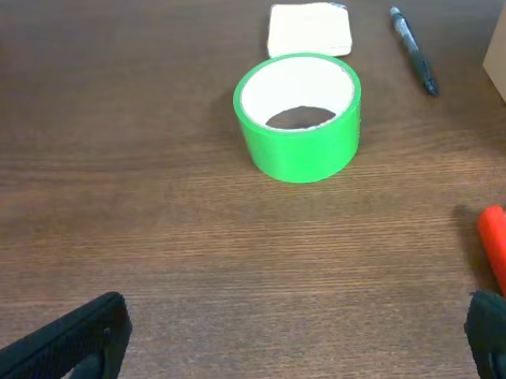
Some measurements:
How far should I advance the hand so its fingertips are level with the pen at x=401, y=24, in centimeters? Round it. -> 31 cm
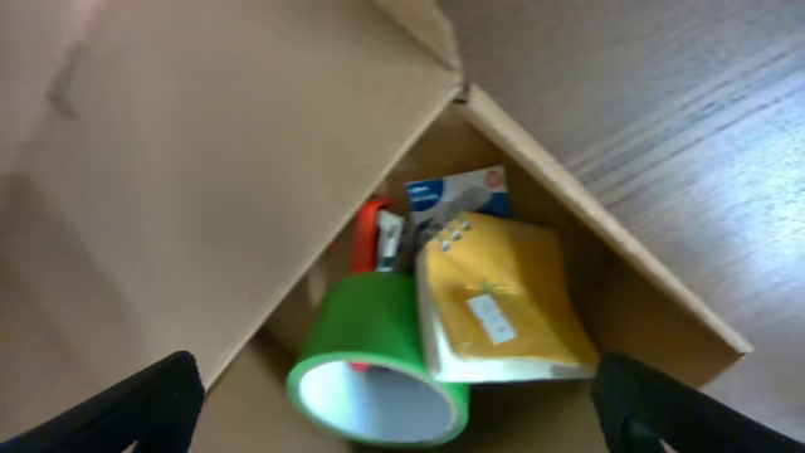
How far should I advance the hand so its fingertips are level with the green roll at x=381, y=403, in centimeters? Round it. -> 9 cm
